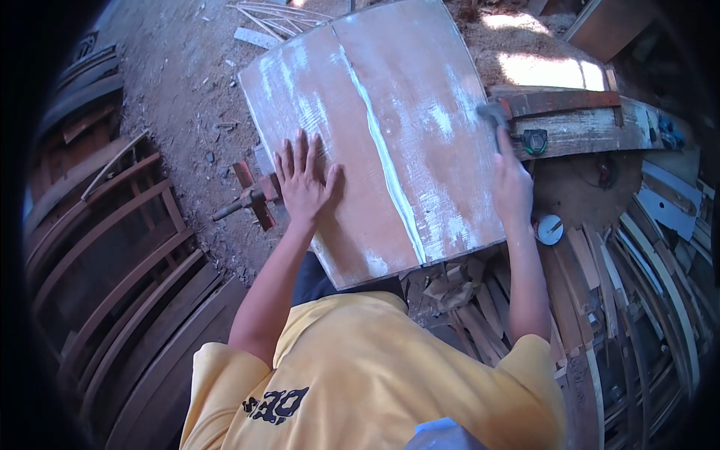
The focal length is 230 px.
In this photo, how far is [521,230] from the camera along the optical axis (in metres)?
0.34

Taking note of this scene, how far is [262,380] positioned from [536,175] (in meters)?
1.47

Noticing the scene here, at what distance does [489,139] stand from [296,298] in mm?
611

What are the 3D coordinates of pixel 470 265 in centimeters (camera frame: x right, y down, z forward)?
(59.4, 19.9, 138.7)

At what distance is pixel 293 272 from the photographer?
1.316 ft

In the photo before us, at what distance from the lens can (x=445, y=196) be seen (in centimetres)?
47.2

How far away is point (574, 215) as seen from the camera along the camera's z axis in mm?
1240

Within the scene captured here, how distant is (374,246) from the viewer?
1.744ft

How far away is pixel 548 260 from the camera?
3.777 feet

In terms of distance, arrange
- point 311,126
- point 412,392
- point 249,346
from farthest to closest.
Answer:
1. point 311,126
2. point 249,346
3. point 412,392

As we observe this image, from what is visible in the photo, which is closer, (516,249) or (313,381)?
(313,381)

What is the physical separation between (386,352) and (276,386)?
0.15 metres

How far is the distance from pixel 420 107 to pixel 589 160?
5.371 ft

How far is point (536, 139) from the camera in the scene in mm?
436

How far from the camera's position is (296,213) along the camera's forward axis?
1.477ft

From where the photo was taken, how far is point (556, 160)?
42.80 inches

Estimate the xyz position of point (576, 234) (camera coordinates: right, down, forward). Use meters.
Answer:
(1.490, 0.003, 1.250)

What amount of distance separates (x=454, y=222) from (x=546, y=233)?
3.270 ft

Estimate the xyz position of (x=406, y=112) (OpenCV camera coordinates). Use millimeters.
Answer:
(57, -237, 404)

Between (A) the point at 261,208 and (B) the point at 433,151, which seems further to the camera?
(A) the point at 261,208

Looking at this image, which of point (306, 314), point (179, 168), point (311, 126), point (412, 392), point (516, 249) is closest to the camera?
point (412, 392)

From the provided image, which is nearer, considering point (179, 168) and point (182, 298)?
point (179, 168)

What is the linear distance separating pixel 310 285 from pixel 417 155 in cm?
46.3
